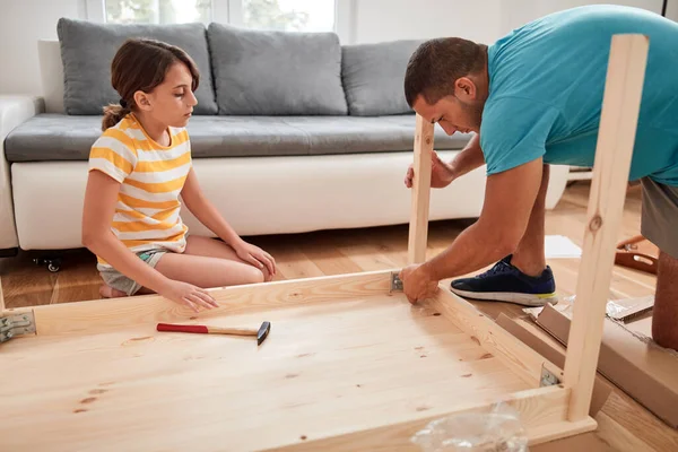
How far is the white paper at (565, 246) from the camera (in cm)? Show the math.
Opposite edges: (544, 248), (581, 248)
Real span ≈ 13.8 cm
Span in the image = 581 - 544 = 37 px
Focal length ≈ 590 px
Depth = focal length · real span / span in the image = 590 · 13.8 / 37 = 220.1 cm
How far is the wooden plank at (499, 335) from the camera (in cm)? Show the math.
Opposite edges: (438, 291), (563, 381)
Real span ≈ 32.5 cm
Span in the image = √((563 - 438)² + (381 - 291)²) = 154 px
Depth = focal length · real span / span in the image = 590 · 32.5 / 154 = 124.5 cm
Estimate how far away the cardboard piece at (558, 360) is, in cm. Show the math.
Opposite edges: (500, 313), (599, 410)
Real span ≈ 30.6 cm
Span in the image = √((599 - 500)² + (410 - 313)²) = 139 px
Depth = focal length · real span / span in the image = 590 · 30.6 / 139 = 129.9 cm
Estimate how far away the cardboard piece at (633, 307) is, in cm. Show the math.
Opposite edges: (606, 313), (653, 307)
Real span ≈ 12.4 cm
Span in the image = √((653 - 606)² + (313 - 307)²) = 47 px
Depth = focal length · real span / span in the image = 590 · 12.4 / 47 = 155.7 cm
